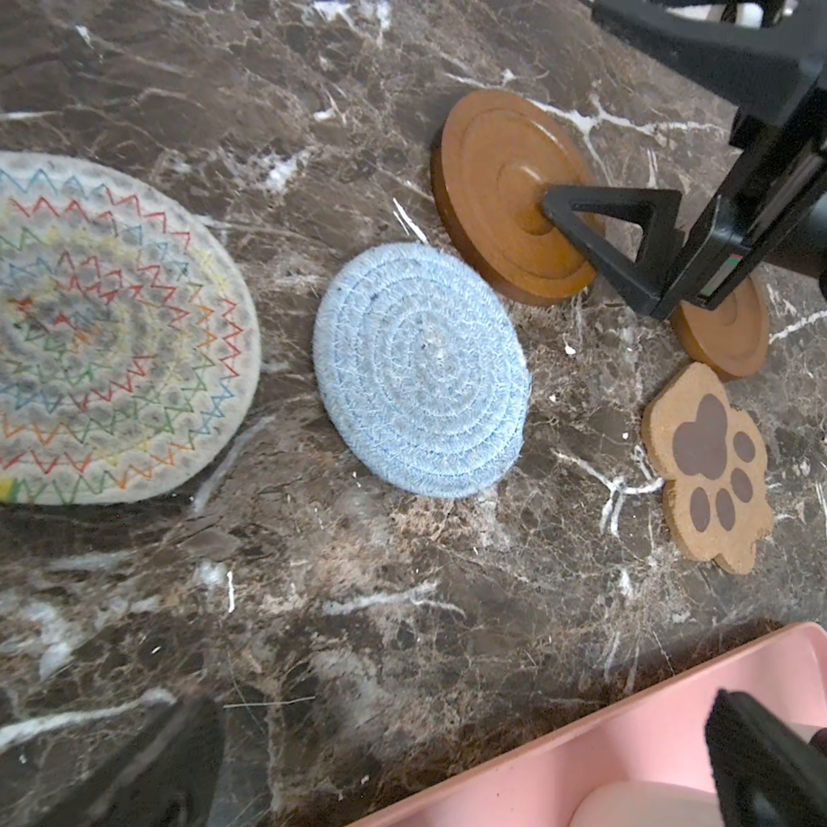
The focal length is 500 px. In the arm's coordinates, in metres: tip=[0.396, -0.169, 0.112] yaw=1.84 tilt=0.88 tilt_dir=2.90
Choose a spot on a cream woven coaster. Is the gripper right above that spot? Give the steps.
Cream woven coaster: pixel (33, 327)
Where the gripper would land: (317, 663)
Gap right in the picture ≈ -0.093 m
Gap up in the picture ≈ 0.094 m
Picture right, in the arm's axes = (cos(yaw), sin(yaw)) = (cos(1.84), sin(1.84)) = (-0.266, 0.964)
Picture up, in the arm's axes = (-sin(yaw), cos(yaw)) = (-0.964, -0.266)
Move = gap right × picture right + gap up × picture up = -0.093 × (-0.266, 0.964) + 0.094 × (-0.964, -0.266) = (-0.066, -0.115) m
New position = tip + move = (0.396, -0.169) + (-0.066, -0.115) = (0.330, -0.284) m
Length of the move = √((-0.066)² + (-0.115)²) = 0.133 m
Lined up (within 0.02 m)? 0.133 ≥ 0.02, so no
